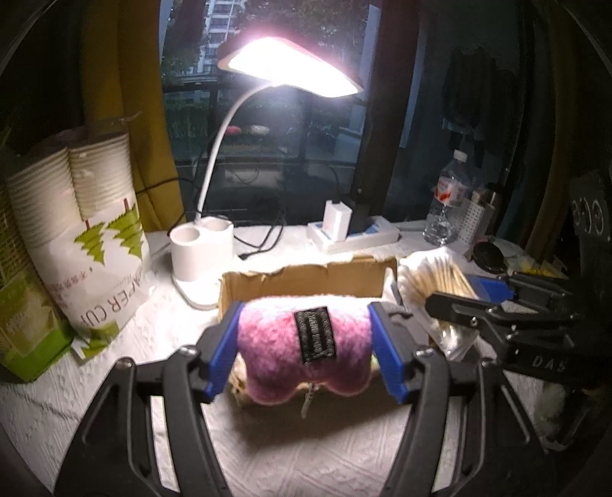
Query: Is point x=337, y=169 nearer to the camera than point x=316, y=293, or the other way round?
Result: point x=316, y=293
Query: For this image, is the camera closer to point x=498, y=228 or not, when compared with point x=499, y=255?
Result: nope
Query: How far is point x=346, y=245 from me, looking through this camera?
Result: 16.2 inches
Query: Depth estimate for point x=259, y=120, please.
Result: 15.7 inches
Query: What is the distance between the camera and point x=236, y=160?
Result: 16.6 inches
